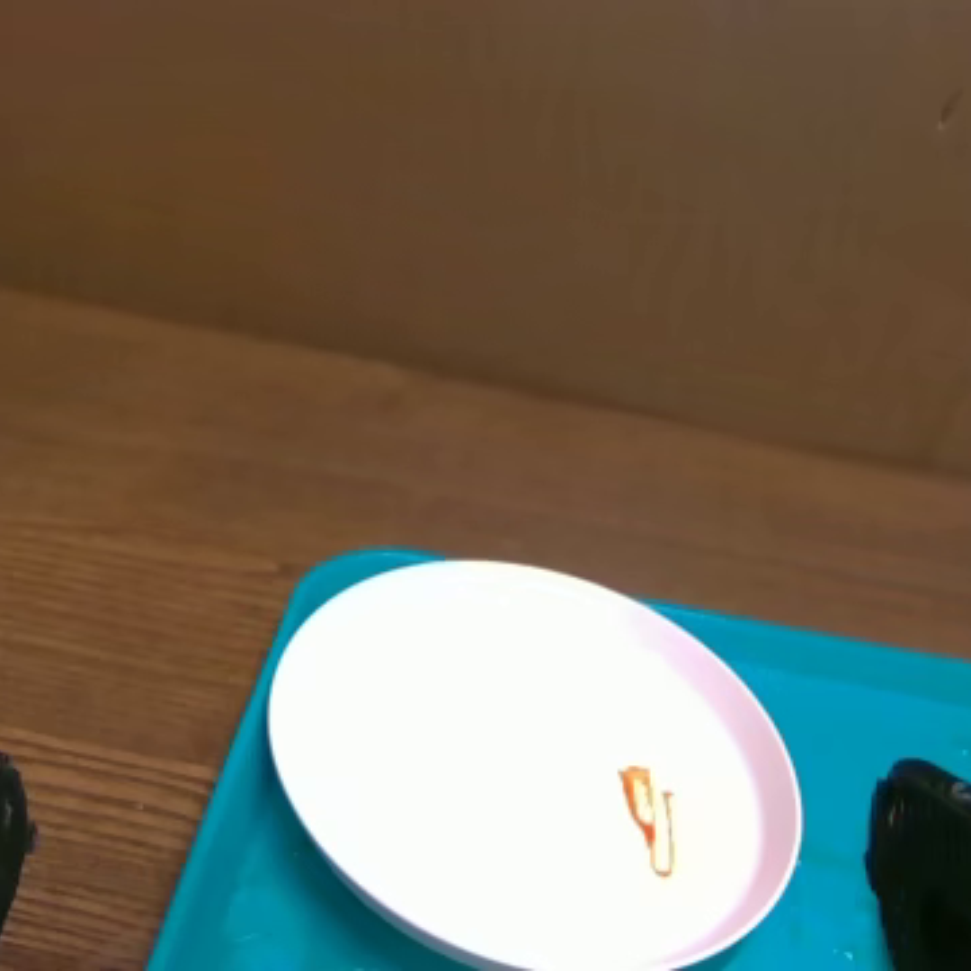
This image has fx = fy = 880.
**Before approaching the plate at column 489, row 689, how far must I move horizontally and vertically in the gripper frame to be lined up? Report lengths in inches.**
Shift 0.6in right and 5.9in down.

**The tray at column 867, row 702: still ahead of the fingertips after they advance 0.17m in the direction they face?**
Yes.

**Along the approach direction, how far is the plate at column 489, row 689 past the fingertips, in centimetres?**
The plate at column 489, row 689: 20.2cm.

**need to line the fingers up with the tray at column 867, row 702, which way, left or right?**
The answer is right.

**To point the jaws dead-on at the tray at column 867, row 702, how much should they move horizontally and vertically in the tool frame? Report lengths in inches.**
The gripper should go 7.1in right and 6.9in down.

